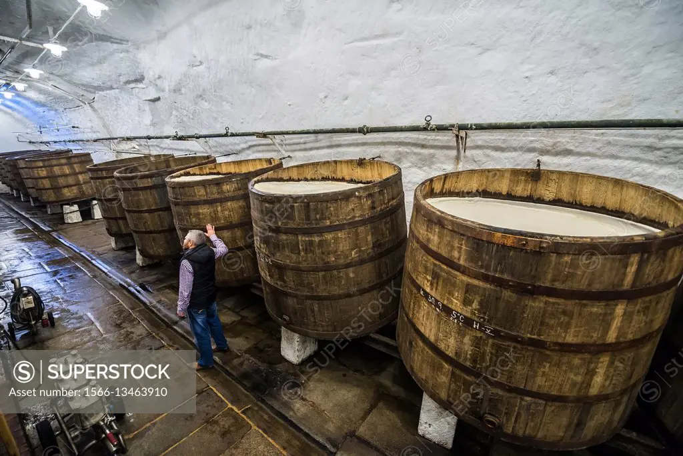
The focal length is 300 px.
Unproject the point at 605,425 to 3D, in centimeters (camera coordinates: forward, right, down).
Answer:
(155, 136, 101)

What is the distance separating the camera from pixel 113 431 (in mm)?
2221

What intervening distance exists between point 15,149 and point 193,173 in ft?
81.1

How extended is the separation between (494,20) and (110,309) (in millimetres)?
5785

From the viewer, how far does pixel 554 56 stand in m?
2.59

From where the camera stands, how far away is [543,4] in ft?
8.39

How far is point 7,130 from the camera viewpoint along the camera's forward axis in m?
19.4

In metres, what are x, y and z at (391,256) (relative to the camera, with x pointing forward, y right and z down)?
(2.69, 0.44, 0.25)

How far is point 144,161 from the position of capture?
637 cm

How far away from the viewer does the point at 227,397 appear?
2.77 meters

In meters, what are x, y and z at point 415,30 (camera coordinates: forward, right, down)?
(3.27, 0.80, -2.14)

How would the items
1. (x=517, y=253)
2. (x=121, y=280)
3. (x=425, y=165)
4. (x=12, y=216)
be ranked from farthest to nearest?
(x=12, y=216) → (x=121, y=280) → (x=425, y=165) → (x=517, y=253)

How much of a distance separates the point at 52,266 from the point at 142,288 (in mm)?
2739

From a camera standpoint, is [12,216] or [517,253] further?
[12,216]

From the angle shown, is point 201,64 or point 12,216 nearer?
point 201,64

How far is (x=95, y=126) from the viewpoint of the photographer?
11352mm

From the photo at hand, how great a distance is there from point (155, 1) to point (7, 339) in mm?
6092

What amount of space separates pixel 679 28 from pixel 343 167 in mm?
2865

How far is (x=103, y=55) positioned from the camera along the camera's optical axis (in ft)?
25.3

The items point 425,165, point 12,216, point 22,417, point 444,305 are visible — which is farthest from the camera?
point 12,216

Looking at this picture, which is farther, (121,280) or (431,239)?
(121,280)

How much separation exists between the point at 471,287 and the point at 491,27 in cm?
267

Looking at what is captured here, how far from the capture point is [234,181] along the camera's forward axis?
3551mm
